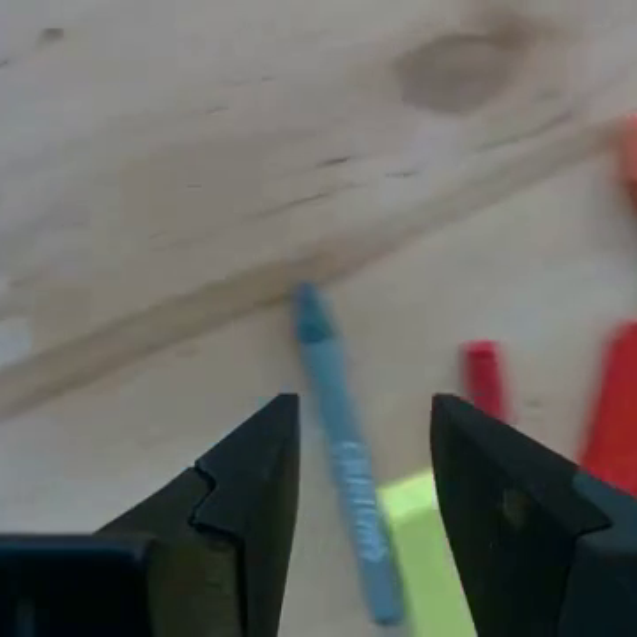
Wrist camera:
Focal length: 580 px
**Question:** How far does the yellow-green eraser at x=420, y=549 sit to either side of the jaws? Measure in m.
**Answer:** From here, 0.014 m to the right.

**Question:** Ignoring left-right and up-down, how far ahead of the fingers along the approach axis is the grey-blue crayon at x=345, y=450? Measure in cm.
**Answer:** Approximately 2.2 cm.

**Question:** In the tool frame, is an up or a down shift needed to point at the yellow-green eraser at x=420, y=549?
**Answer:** It's down in the gripper's frame.

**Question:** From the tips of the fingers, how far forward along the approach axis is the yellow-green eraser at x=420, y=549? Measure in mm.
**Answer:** Something like 20 mm.

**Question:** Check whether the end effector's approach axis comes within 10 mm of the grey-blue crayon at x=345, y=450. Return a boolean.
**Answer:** False

